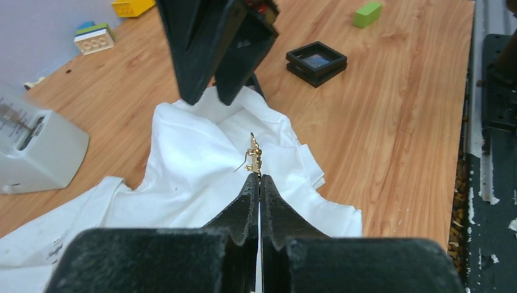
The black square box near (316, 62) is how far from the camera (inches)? Approximately 16.2 inches
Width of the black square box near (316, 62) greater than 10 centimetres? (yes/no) No
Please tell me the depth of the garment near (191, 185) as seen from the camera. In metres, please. Approximately 0.222 metres
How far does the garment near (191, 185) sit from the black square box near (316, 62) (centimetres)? Approximately 29.1 centimetres
